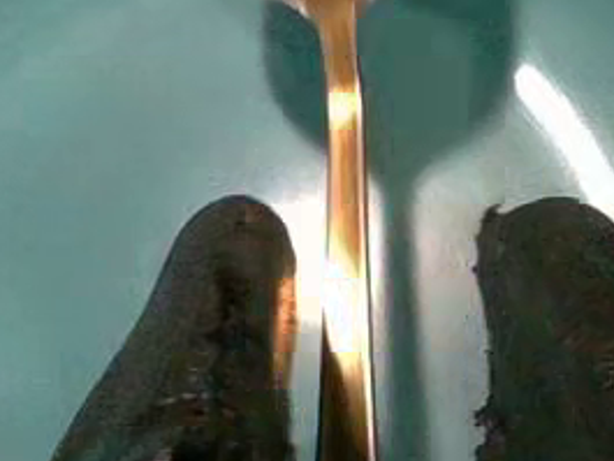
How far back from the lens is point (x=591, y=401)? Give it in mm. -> about 68 mm
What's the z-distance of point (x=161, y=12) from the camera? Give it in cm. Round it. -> about 15 cm
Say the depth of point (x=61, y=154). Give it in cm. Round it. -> about 14 cm
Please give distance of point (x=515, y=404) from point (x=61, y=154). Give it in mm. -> about 85 mm
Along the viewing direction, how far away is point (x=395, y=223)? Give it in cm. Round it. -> about 13 cm
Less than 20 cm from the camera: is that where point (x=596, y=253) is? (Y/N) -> Y
